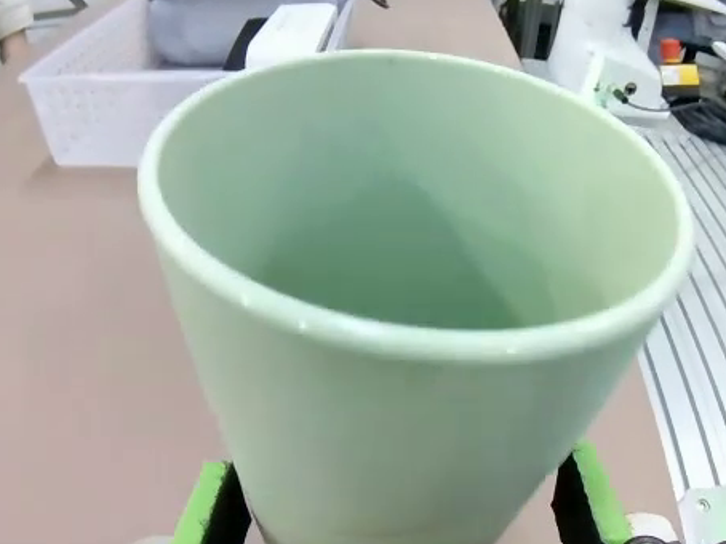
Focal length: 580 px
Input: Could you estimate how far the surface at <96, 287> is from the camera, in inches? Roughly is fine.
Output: Maybe 12 inches.
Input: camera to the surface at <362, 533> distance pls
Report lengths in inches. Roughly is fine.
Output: Approximately 3 inches.
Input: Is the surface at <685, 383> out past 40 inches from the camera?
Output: Nope.
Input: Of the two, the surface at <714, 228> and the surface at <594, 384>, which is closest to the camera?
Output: The surface at <594, 384> is nearer the lens.
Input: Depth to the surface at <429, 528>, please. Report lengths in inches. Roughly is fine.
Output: Looks like 3 inches.
